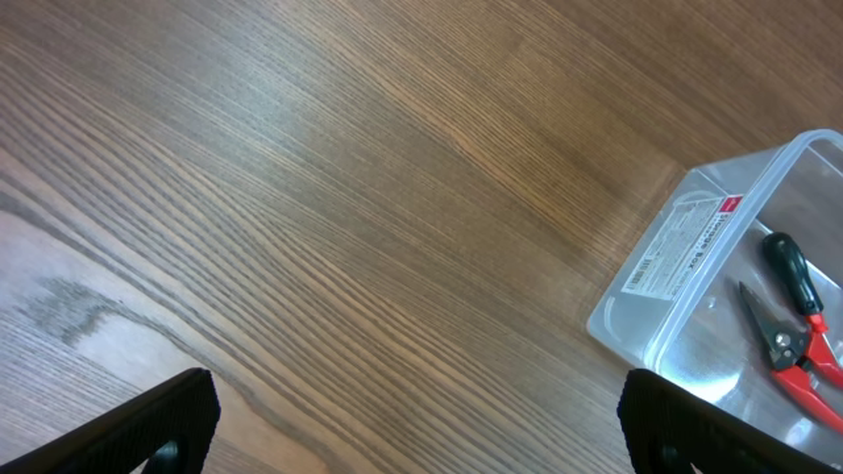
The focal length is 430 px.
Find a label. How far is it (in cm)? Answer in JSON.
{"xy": [694, 224], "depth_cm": 27.7}
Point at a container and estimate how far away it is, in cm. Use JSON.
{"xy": [668, 317], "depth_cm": 23.7}
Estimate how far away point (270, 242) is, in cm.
30.5
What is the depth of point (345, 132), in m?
0.308
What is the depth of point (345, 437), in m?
0.318
